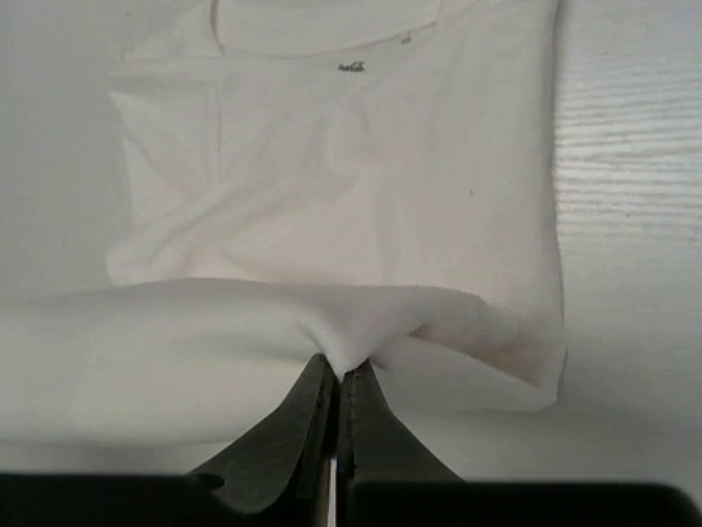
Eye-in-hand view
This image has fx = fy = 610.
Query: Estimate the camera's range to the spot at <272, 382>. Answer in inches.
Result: I'd estimate 6.3 inches.
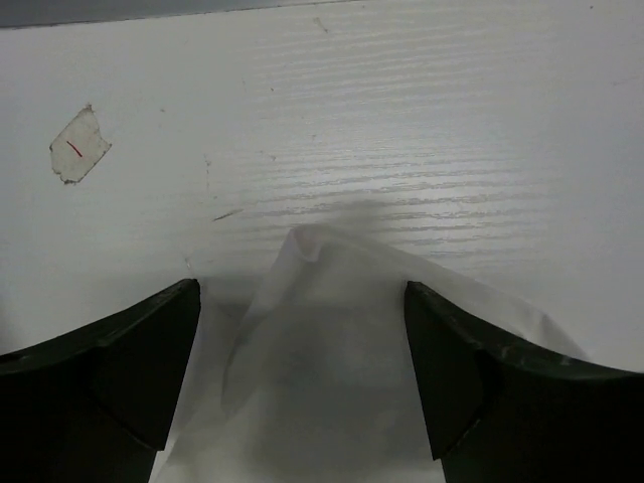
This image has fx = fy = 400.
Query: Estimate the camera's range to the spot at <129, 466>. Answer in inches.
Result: I'd estimate 3.8 inches.
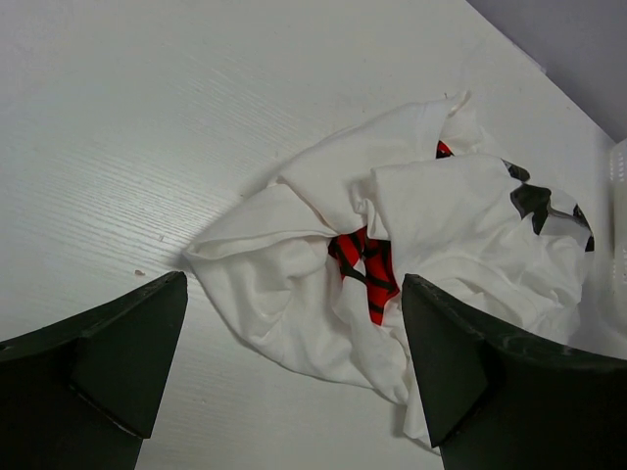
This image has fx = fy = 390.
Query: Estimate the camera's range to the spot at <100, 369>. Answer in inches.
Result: I'd estimate 3.5 inches.
